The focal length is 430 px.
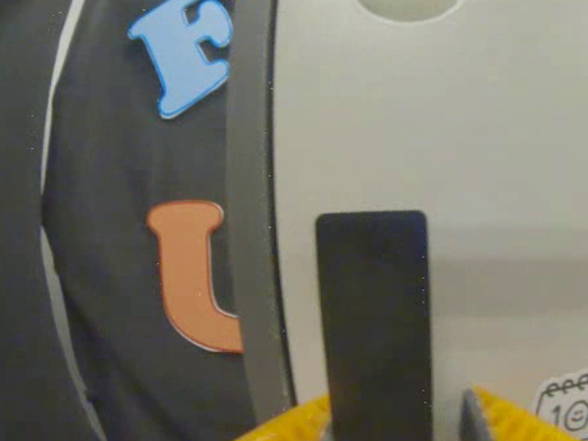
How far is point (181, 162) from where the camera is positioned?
31.41 inches

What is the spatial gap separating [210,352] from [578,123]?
75.4 cm

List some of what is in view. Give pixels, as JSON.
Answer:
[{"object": "calendar sticker", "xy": [582, 403]}]

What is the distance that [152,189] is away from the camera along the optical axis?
811 millimetres

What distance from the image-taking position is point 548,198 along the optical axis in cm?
11.7

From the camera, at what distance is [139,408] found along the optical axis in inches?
31.51

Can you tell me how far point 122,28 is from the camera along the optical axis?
2.919 ft

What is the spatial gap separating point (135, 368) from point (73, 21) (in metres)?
0.988

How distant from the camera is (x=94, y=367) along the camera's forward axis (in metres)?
0.861

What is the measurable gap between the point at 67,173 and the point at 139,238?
0.277 m

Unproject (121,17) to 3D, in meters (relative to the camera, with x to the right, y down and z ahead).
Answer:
(-0.463, -0.567, 0.896)

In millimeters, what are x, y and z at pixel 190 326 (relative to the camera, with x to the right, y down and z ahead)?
(-197, 216, 754)

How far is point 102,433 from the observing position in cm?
86.2

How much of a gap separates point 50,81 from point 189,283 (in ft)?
2.200

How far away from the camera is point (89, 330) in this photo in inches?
33.53
